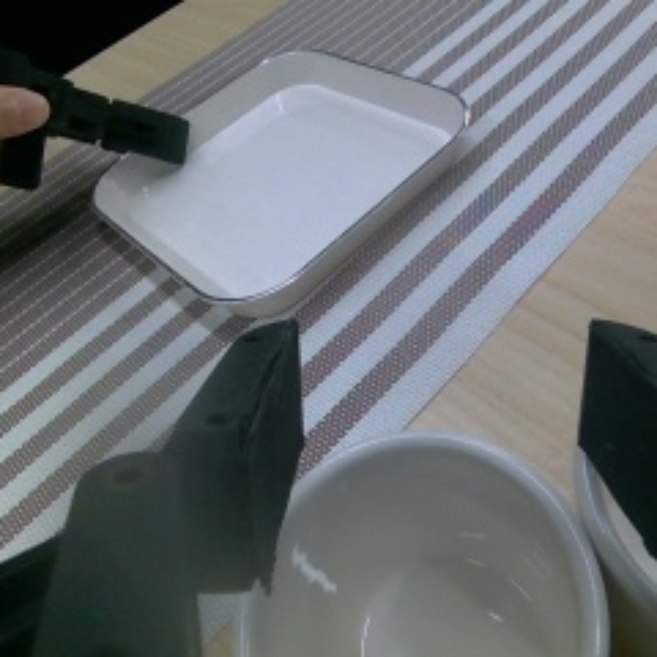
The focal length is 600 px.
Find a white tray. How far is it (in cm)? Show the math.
Pixel: (324, 135)
Opposite edges: (171, 267), (382, 72)
Span in pixels = √((382 - 171)² + (267 - 72)²) = 287 px
Physical span ≈ 14.6 cm
Distance = focal length × physical span / span in pixels = 600 × 14.6 / 287 = 30.5 cm
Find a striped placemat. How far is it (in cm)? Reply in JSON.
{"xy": [31, 370], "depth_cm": 25.2}
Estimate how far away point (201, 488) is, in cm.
7.1
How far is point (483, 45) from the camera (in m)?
0.335
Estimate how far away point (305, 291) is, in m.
0.239
